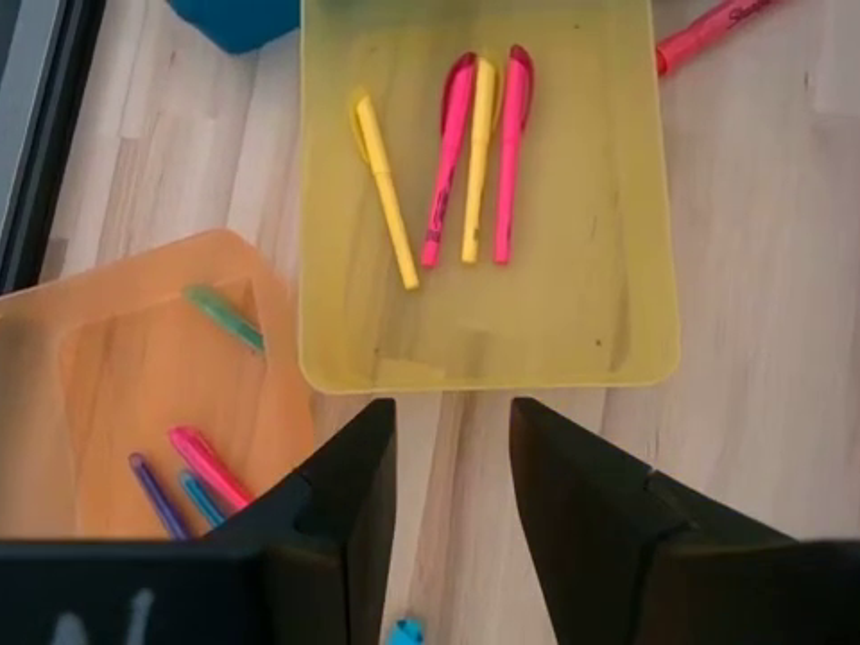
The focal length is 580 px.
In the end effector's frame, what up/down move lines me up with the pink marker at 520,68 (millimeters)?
up 84 millimeters
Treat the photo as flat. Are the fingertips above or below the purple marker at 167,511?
above
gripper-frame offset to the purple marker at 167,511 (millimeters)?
left 159 millimeters; down 175 millimeters; forward 203 millimeters
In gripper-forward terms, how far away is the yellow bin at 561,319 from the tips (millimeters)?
roughly 230 millimeters
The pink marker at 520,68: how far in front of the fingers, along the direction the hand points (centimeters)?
roughly 29.2 centimeters
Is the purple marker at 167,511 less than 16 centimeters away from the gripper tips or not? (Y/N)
N
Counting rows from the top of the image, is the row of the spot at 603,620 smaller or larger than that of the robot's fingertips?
larger
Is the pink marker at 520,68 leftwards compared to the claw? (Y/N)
N
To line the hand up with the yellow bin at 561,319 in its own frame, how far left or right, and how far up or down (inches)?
right 3.2 inches; down 2.3 inches
